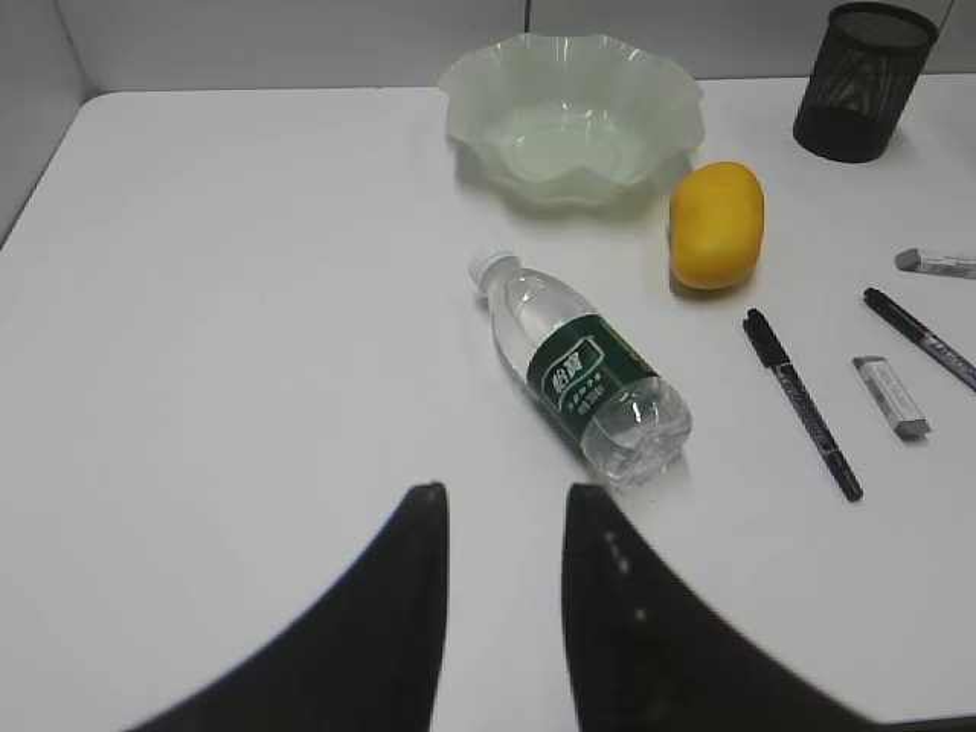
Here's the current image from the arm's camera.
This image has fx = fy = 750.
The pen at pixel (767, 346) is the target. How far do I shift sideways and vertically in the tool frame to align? The sideways and vertical offset from the gripper's axis to the pen at pixel (767, 346) is 17.1 cm right and 9.8 cm down.
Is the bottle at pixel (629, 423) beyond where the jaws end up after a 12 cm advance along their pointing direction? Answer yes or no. yes
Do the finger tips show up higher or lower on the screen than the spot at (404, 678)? The finger tips are higher in the photo.
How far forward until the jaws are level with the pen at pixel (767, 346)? Estimated 34.1 cm.
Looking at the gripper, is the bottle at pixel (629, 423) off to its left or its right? Right.
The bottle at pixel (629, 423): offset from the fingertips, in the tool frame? The gripper should go 6.8 cm right, 10.1 cm down and 24.2 cm forward.
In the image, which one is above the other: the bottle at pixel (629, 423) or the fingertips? The bottle at pixel (629, 423) appears above the fingertips in the image.
